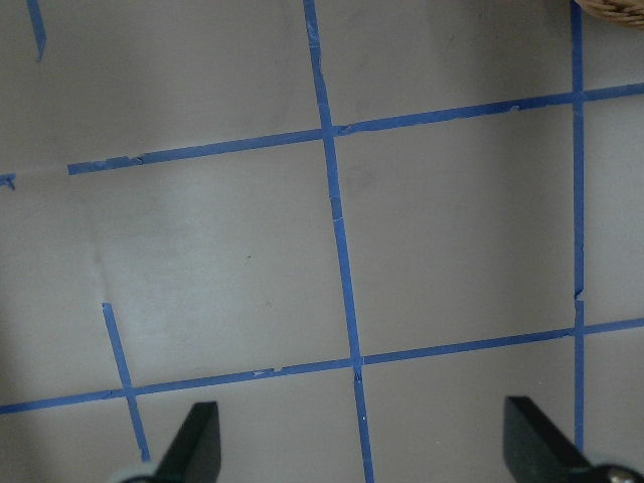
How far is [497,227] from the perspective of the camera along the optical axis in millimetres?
463

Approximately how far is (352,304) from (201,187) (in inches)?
7.45

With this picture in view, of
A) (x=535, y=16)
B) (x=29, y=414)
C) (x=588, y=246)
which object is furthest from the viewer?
(x=29, y=414)

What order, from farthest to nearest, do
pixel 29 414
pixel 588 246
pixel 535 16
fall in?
pixel 29 414
pixel 588 246
pixel 535 16

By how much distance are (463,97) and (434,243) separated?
0.140 metres

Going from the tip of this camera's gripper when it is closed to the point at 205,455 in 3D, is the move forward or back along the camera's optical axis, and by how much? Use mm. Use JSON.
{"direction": "back", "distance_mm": 30}

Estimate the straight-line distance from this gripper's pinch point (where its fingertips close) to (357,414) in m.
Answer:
0.372

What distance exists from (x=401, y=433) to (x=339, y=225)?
243 mm

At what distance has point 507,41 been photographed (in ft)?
1.387

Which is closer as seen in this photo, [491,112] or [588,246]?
[491,112]

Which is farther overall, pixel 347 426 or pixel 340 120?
pixel 347 426

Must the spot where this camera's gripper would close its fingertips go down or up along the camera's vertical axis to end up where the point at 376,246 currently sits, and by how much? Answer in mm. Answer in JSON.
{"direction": "up", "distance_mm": 53}

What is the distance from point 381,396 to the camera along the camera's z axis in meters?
0.503

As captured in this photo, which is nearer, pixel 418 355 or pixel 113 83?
pixel 113 83

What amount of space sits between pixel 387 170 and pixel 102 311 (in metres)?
0.320

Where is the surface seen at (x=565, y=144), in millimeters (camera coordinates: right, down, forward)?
(229, -93, 445)

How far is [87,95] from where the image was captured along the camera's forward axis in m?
0.428

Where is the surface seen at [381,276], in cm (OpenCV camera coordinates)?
(5.8, 3.5, 47.2)

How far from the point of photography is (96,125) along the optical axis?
17.08 inches

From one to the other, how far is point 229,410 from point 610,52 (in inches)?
20.24

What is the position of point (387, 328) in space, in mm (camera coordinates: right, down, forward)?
(66, 90, 485)

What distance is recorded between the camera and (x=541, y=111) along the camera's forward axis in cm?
43.8

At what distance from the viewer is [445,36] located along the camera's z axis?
421 mm

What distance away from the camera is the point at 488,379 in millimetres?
501

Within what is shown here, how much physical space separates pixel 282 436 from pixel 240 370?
8.9cm

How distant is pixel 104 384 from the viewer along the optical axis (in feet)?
1.625

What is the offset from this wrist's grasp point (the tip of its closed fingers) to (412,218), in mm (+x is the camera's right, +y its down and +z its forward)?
(74, -80, 299)
